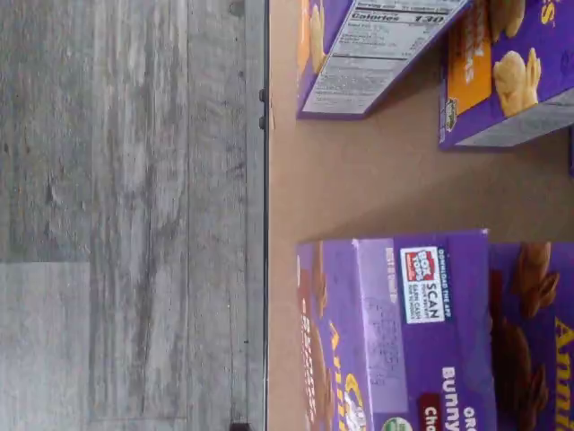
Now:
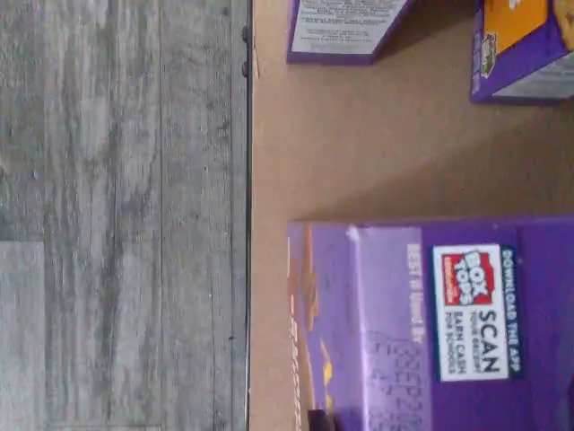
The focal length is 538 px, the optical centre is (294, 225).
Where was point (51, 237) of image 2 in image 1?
[96, 258]
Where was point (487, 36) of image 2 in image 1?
[450, 100]
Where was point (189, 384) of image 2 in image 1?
[211, 382]
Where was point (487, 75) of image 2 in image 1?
[450, 130]
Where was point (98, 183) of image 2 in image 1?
[136, 213]
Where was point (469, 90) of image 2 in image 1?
[437, 139]
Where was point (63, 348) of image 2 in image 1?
[104, 352]
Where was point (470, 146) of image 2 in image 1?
[439, 183]
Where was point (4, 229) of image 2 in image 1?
[55, 251]
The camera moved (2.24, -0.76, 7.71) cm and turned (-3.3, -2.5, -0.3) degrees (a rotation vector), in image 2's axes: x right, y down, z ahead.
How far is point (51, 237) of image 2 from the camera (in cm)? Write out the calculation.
In image 1: (96, 258)
Lens distortion: small
With the camera's turn undone = (96, 258) rotated by (3.3, 2.5, 0.3) degrees = (122, 226)
Disparity in x = 122 - 51 = 71 px
Pixels from centre = 122 - 294 = -172 px
Depth = (focal length · move right - pixels from centre · move ahead) / disparity = (538 · 2.24 - (-172) · 7.71) / 71 = (1205.12 - (-1326.12)) / 71 = 2531.24 / 71 = 35.7 cm
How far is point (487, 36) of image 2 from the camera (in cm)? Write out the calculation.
In image 1: (450, 100)
Lens distortion: small
With the camera's turn undone = (450, 100) rotated by (3.3, 2.5, 0.3) degrees = (479, 66)
Disparity in y = 66 - 36 = 30 px
Pixels from centre = 66 - 225 = -159 px
Depth = (focal length · move down - pixels from centre · move ahead) / disparity = (538 · (-0.76) - (-159) · 7.71) / 30 = (-408.88 - (-1225.89)) / 30 = 817.01 / 30 = 27.2 cm
